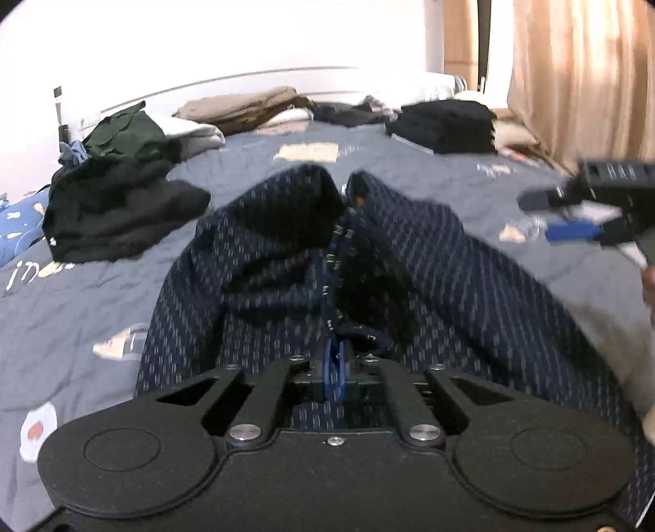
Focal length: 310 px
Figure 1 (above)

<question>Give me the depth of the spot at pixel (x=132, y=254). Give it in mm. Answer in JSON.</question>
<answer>{"estimate_mm": 401}</answer>
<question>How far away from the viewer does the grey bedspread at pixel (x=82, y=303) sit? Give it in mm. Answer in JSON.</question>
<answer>{"estimate_mm": 310}</answer>
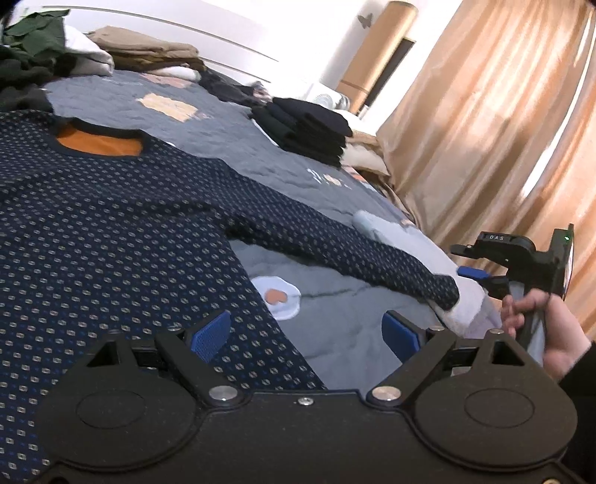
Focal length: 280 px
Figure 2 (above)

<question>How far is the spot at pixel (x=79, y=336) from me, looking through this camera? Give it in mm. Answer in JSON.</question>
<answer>{"estimate_mm": 141}</answer>
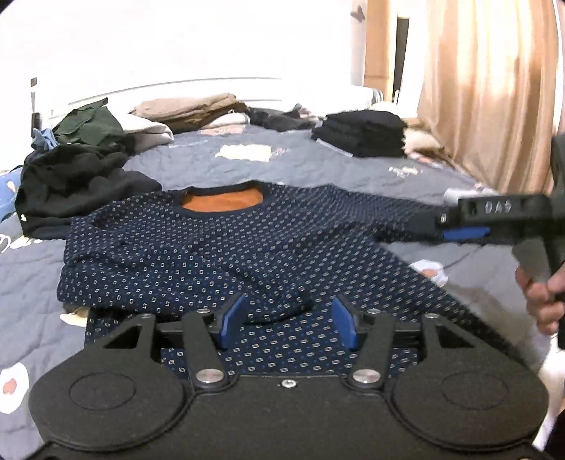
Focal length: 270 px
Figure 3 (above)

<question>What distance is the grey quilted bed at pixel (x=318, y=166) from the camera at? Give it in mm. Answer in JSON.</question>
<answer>{"estimate_mm": 742}</answer>
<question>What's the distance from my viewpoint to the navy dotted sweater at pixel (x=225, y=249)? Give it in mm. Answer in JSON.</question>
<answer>{"estimate_mm": 366}</answer>
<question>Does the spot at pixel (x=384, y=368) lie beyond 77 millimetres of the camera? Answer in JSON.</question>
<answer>{"estimate": false}</answer>
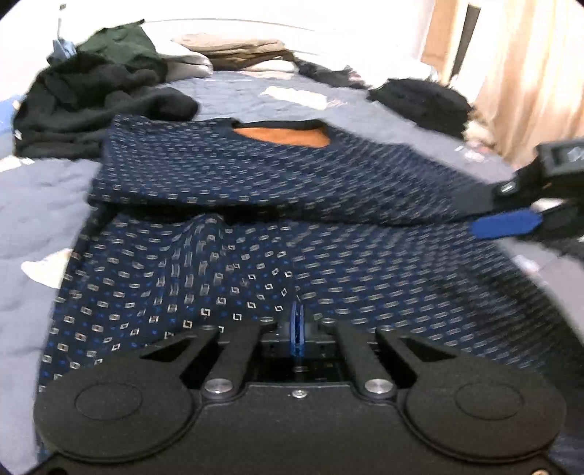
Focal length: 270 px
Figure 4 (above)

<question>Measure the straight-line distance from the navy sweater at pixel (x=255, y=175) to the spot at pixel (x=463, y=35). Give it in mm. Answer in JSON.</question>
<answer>{"estimate_mm": 2113}</answer>
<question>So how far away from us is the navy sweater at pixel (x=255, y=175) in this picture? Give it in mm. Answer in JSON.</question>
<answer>{"estimate_mm": 254}</answer>
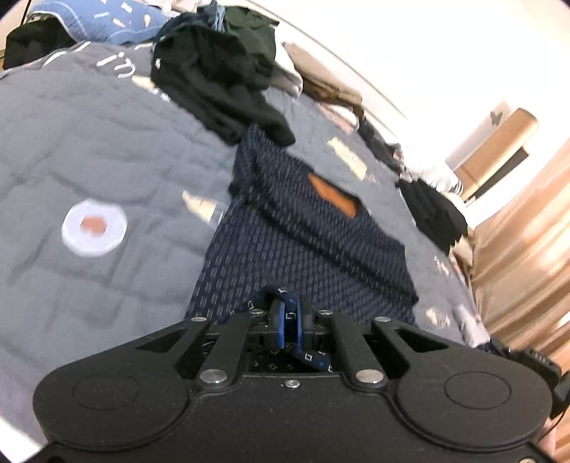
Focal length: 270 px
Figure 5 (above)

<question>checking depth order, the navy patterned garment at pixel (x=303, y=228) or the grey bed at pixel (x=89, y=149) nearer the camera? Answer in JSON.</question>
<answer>{"estimate": "grey bed"}</answer>
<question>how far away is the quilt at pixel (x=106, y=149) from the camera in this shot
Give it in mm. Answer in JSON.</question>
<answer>{"estimate_mm": 266}</answer>
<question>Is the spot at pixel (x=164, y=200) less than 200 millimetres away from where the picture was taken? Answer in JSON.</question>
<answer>{"estimate": false}</answer>
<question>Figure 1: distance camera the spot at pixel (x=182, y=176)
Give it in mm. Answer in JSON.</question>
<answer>{"estimate_mm": 766}</answer>
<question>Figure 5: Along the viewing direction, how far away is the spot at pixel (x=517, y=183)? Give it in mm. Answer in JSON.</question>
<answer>{"estimate_mm": 1454}</answer>
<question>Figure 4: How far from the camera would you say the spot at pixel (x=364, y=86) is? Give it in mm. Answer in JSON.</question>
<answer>{"estimate_mm": 1188}</answer>
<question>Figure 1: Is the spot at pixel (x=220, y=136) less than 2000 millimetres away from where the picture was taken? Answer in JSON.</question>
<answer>{"estimate": true}</answer>
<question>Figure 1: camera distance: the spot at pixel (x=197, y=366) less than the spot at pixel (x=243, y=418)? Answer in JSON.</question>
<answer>{"estimate": false}</answer>
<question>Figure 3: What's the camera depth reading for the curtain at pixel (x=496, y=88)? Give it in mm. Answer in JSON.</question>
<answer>{"estimate_mm": 961}</answer>
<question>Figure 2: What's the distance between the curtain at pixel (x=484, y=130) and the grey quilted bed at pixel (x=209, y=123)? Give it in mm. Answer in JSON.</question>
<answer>{"estimate_mm": 1335}</answer>
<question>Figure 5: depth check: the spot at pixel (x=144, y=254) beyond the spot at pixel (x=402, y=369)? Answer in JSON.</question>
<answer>{"estimate": true}</answer>
